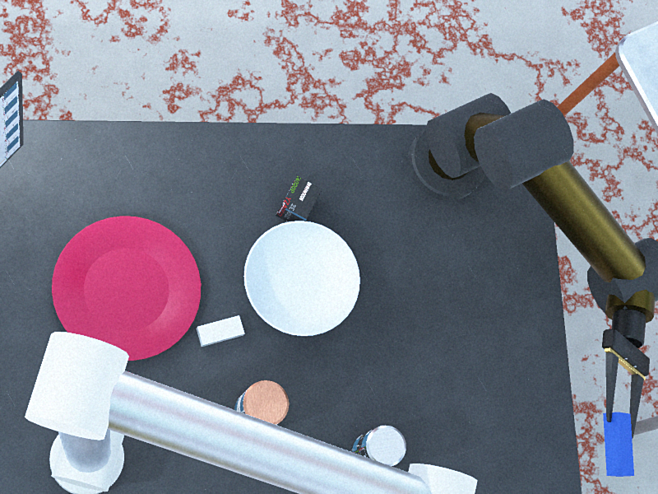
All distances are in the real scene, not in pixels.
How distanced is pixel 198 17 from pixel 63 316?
111.0 centimetres

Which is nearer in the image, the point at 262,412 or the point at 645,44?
the point at 262,412

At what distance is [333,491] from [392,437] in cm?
57.5

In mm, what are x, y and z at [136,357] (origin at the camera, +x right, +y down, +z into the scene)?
(-316, 182, 2244)

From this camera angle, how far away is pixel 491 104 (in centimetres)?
228.1

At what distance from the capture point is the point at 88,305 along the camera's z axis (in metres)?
2.26

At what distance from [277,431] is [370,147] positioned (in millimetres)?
938

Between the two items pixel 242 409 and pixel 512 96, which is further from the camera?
pixel 512 96

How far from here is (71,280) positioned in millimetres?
2261

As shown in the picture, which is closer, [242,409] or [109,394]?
[109,394]

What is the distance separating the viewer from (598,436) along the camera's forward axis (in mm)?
3085

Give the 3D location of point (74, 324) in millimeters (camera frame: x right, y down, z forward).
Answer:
(-417, 127, 2240)

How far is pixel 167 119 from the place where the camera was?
305.9 centimetres

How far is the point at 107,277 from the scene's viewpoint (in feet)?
7.48

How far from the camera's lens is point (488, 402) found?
236.9 centimetres

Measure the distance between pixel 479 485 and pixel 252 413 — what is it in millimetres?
433

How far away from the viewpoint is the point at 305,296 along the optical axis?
2.34 metres
